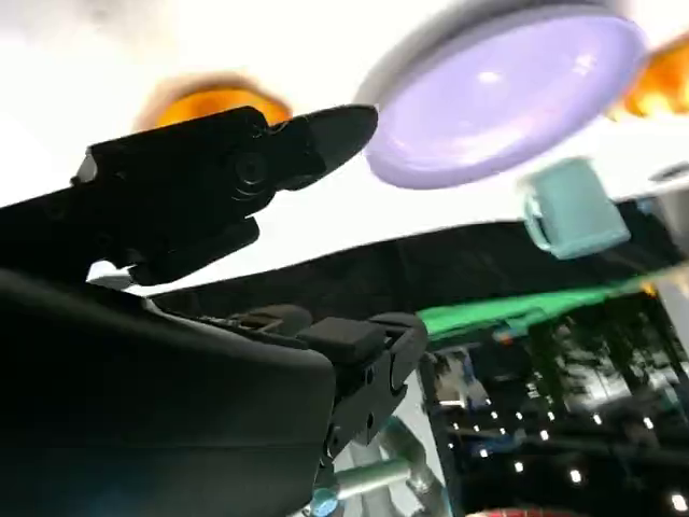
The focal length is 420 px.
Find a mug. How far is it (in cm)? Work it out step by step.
Location: (571, 210)
Opposite edges: (528, 233), (606, 194)
Span in pixels = √((606 - 528)² + (233 - 194)²) = 87 px
Actual span ≈ 9.3 cm
Distance = focal length × actual span / span in pixels = 420 × 9.3 / 87 = 44.9 cm
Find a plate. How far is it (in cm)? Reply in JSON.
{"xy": [506, 97], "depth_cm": 31.5}
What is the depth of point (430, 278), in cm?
91.2
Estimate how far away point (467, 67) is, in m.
0.27
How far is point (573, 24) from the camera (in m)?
0.24
